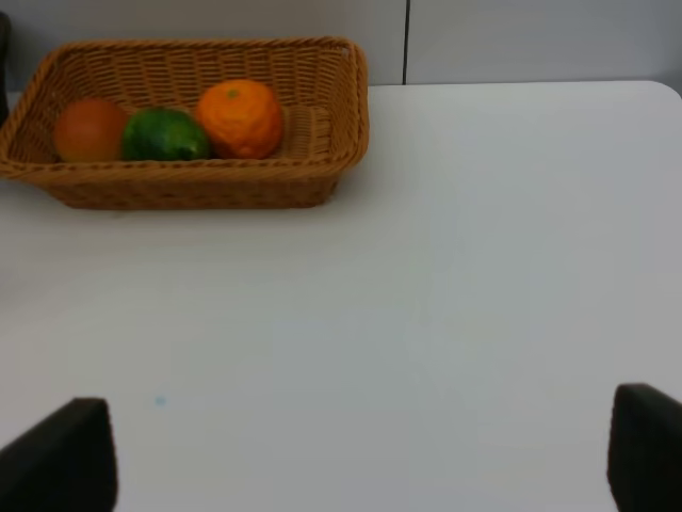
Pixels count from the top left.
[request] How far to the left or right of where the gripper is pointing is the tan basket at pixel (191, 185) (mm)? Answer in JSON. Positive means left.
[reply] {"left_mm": 120}
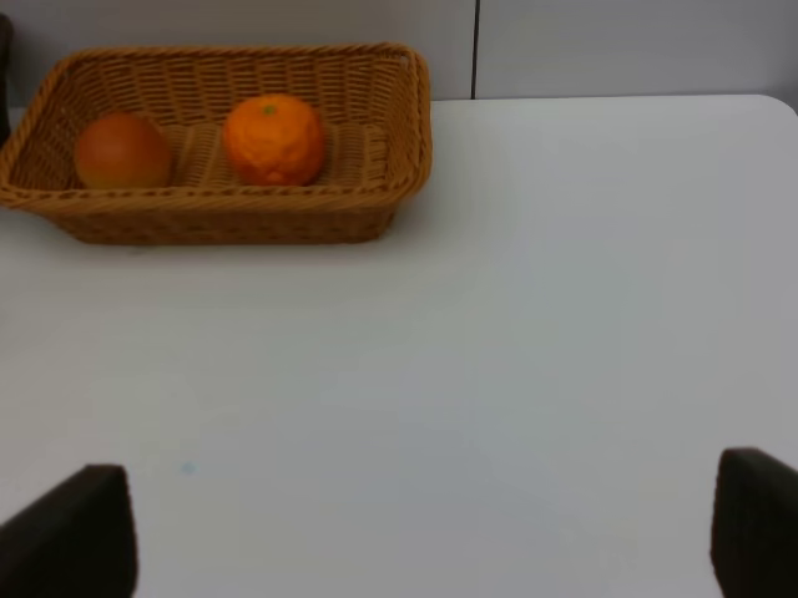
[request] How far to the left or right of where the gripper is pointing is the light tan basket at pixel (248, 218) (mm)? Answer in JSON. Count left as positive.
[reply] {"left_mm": 105}
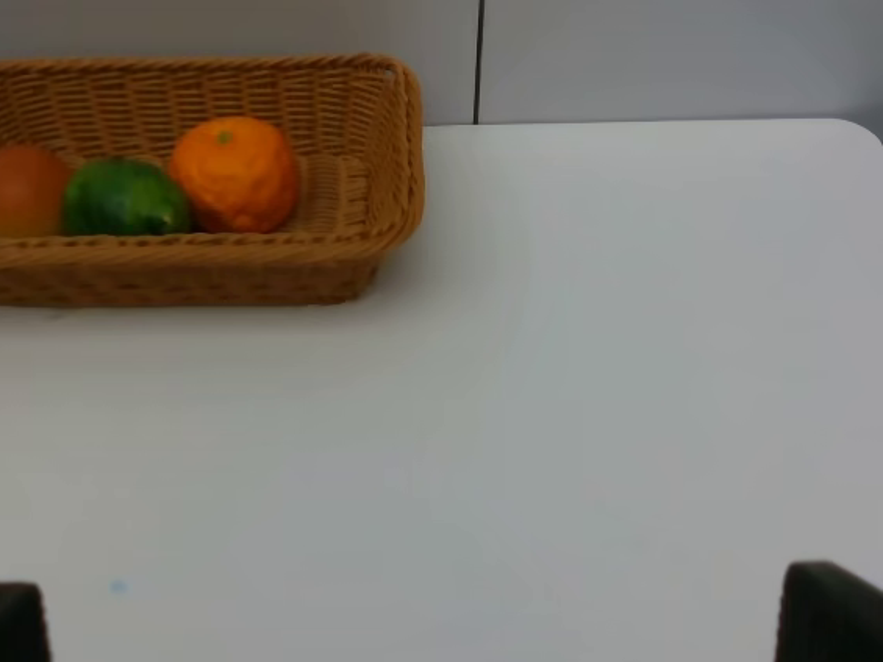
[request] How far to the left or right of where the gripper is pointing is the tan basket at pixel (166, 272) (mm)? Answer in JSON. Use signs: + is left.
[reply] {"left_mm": 119}
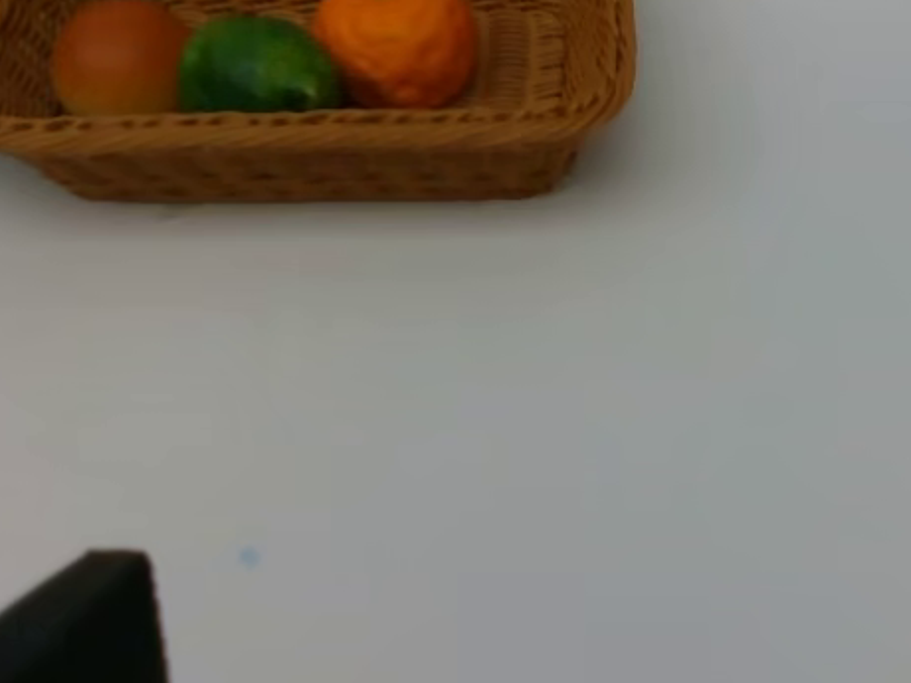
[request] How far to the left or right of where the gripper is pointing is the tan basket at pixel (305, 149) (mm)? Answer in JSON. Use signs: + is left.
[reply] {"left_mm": 116}
